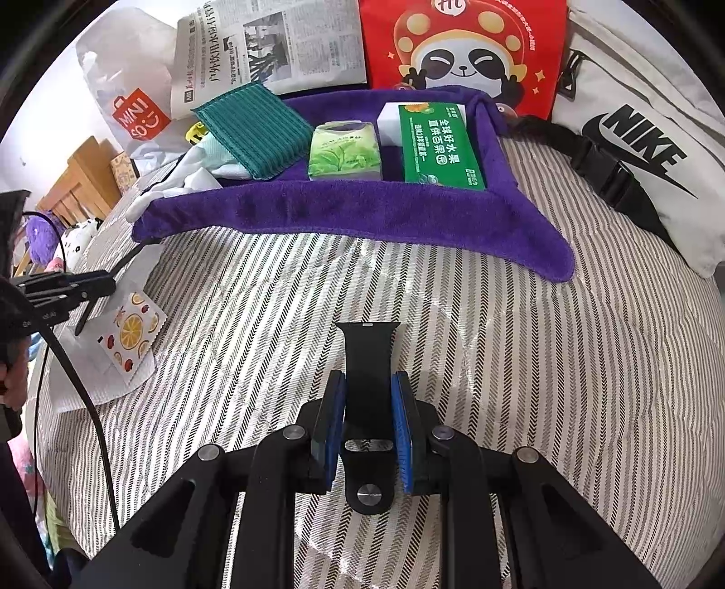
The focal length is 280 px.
- Between pixel (343, 238) and pixel (351, 83), which is nearer the lens?
= pixel (343, 238)
- How far apart are pixel (153, 329) and pixel (347, 73) in real space, point to point (centimeters)? A rough figure will do. Just the number.
= 34
- In this image, which is closer: pixel (153, 329) or pixel (347, 73)?
= pixel (153, 329)
- Who is nearer to the camera, pixel (200, 208) or pixel (307, 384)?
= pixel (307, 384)
- Give me the direct distance from pixel (307, 384) to pixel (200, 208). Report lengths in centimeters. A rough figure will do. Just the number.
= 17
- What's the camera depth reading for pixel (603, 287) (centimeters)? A rough figure will do. Just the number.
= 14
- how far apart pixel (603, 287) and pixel (351, 83)
Report lengths in centimeters. A rough figure will do. Just the number.
= 34
